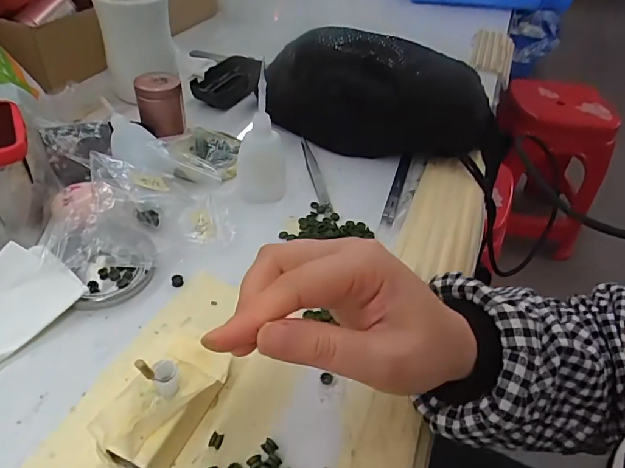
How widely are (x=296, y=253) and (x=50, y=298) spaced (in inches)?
7.78

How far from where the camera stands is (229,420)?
0.850ft

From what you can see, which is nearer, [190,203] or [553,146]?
[190,203]

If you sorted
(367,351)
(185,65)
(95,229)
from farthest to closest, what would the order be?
1. (185,65)
2. (95,229)
3. (367,351)

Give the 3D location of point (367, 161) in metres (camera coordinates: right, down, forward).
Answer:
(0.060, -0.079, 0.488)

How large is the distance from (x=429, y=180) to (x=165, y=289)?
0.276m

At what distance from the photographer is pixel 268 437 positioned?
25.6 centimetres

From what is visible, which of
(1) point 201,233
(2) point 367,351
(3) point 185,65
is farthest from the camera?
(3) point 185,65

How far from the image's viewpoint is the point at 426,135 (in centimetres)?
48.9

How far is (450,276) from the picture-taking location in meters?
0.286

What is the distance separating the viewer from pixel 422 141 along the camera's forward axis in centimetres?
49.5

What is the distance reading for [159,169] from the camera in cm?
39.8

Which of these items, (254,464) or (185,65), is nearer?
(254,464)

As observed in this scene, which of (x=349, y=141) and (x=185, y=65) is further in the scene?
(x=185, y=65)

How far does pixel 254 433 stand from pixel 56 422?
0.115m

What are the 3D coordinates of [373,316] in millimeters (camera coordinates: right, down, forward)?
(28, 38, 207)

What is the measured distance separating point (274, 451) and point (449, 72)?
0.360m

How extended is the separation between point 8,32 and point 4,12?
0.082 feet

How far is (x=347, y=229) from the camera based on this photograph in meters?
0.385

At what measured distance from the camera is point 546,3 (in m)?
0.954

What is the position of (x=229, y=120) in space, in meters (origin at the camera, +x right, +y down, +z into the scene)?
(-0.105, -0.143, 0.565)

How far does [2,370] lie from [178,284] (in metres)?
0.118

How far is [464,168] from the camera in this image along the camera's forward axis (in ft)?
1.562
